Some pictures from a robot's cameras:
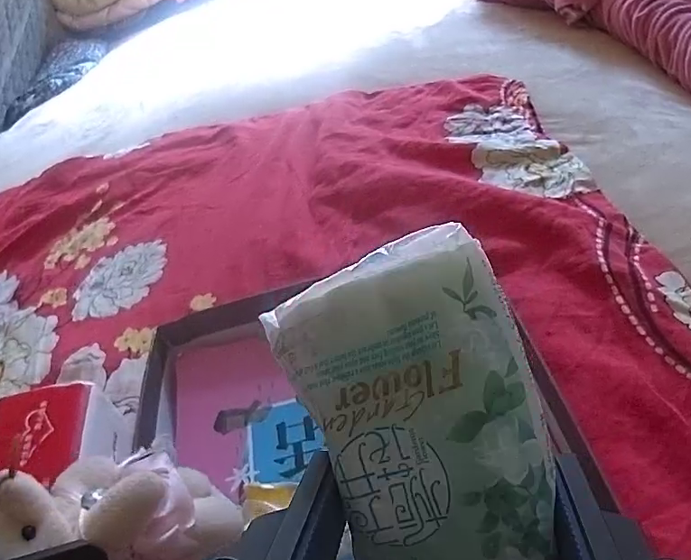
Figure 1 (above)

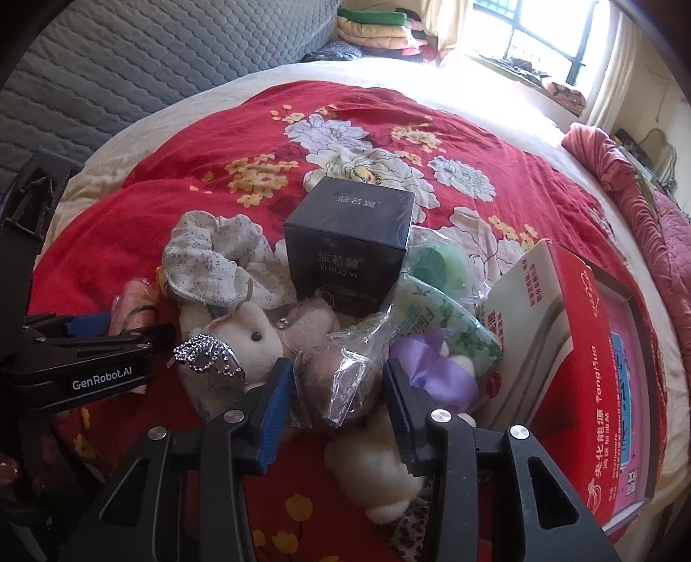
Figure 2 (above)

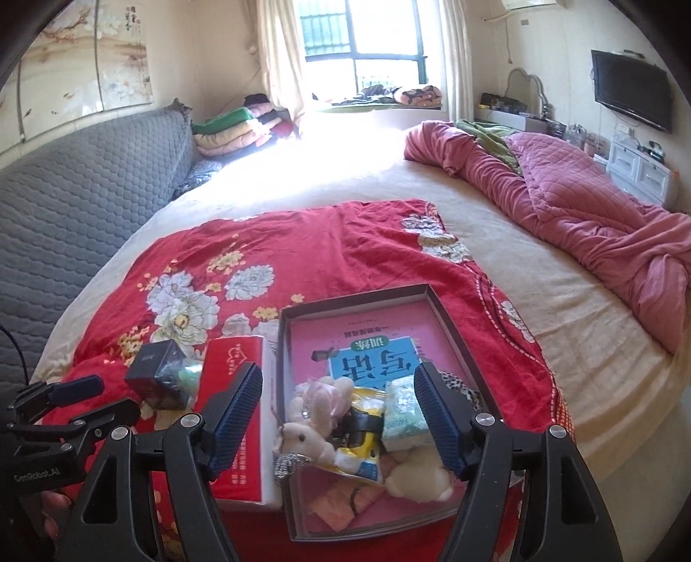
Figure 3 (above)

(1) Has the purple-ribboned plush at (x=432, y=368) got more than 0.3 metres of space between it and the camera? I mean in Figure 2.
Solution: No.
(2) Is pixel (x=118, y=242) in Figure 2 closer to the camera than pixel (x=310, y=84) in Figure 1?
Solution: Yes.
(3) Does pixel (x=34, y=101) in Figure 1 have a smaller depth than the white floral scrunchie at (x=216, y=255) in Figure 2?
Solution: No.
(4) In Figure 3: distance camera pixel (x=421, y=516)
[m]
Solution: Approx. 0.176 metres.
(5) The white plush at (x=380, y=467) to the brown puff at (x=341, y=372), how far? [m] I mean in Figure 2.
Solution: Approx. 0.050 metres.
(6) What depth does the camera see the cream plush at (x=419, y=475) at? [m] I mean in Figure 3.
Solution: Approx. 0.186 metres.
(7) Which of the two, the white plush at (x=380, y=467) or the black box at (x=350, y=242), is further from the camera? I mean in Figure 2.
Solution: The black box.
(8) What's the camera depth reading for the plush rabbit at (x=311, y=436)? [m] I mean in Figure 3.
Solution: Approx. 0.199 metres.
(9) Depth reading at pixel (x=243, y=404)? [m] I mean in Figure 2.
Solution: Approx. 0.083 metres.
